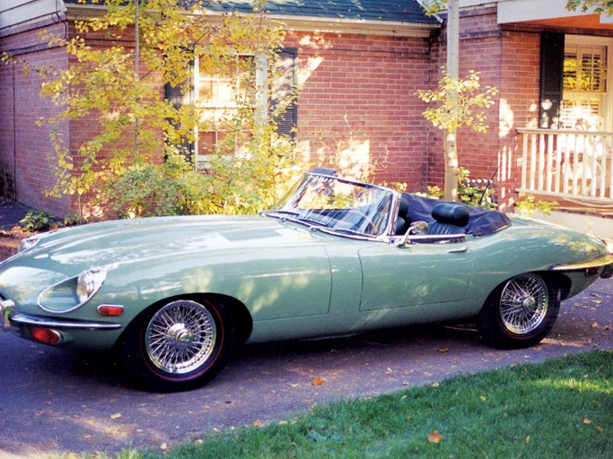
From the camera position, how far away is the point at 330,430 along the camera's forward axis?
4.82 meters

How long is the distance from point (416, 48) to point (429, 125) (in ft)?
4.28

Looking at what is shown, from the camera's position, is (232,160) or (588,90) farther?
(588,90)

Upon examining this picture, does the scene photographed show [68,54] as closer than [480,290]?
No

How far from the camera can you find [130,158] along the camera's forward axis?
11.8 m

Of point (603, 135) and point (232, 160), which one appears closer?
point (232, 160)

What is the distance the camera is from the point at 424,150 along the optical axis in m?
15.1

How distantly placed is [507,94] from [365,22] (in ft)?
8.25

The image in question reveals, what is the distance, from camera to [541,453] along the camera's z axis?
14.7ft

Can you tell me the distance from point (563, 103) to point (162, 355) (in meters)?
10.9

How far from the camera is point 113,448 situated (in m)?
4.62

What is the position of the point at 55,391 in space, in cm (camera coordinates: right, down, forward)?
(-161, 104, 560)

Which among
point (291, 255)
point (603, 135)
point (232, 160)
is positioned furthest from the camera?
point (603, 135)

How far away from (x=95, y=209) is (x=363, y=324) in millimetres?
7290

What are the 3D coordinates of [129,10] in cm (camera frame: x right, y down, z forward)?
(-215, -267, 1065)

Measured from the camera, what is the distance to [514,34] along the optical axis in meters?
13.5

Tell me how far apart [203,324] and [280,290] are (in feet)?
1.81

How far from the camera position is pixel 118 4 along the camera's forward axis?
10914 mm

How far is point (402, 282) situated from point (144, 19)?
240 inches

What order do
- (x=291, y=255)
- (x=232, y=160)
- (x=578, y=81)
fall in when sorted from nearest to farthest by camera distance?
(x=291, y=255) < (x=232, y=160) < (x=578, y=81)

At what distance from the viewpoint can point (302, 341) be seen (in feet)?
19.9

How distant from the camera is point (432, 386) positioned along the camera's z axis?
5.67 metres

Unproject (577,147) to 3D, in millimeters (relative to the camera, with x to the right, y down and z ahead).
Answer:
(4122, -1249, 13312)
